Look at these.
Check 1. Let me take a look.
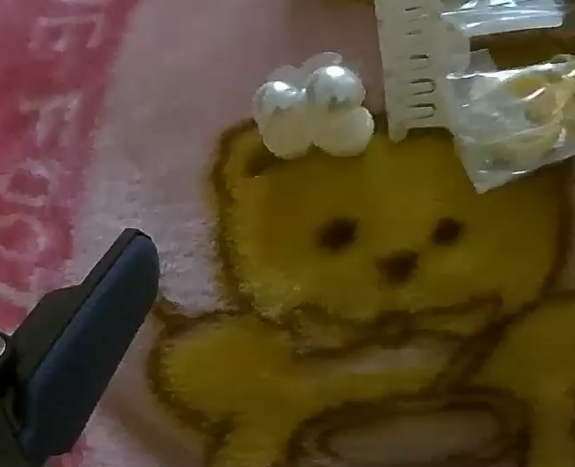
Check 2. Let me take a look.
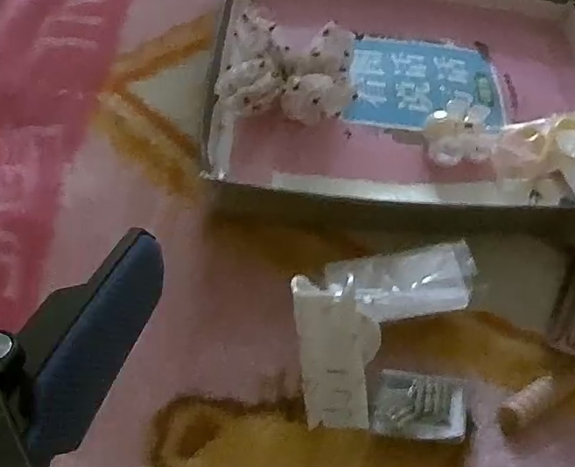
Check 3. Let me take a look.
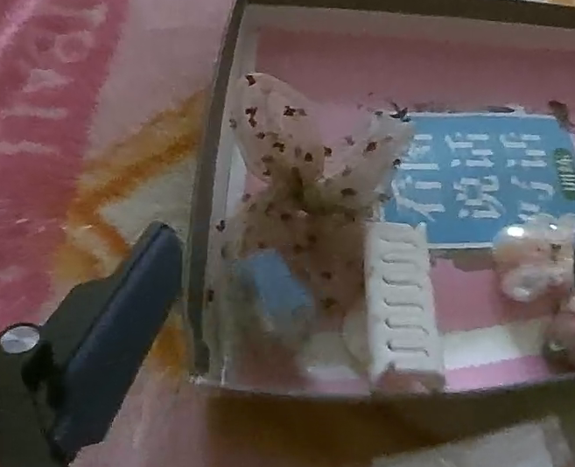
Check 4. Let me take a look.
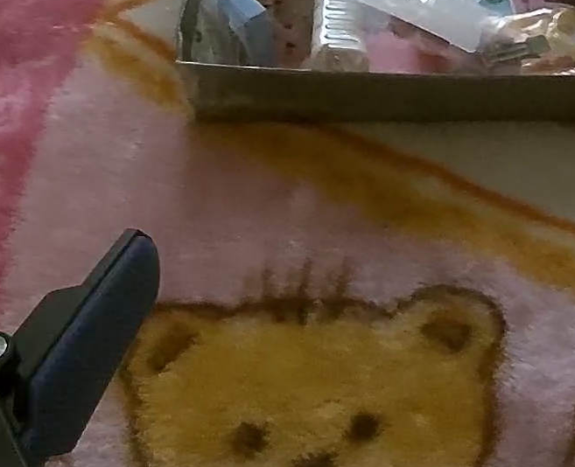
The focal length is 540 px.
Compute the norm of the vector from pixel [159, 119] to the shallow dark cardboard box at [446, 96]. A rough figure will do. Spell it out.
Fifteen centimetres.

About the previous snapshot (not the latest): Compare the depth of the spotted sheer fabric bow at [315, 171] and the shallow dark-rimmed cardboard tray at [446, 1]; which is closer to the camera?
The spotted sheer fabric bow.

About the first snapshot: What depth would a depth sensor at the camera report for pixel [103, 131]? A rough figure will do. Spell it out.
Twenty-four centimetres.

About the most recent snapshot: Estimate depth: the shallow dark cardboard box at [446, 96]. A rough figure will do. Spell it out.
Twenty-five centimetres.

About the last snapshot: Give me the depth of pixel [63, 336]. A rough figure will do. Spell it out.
Nine centimetres.

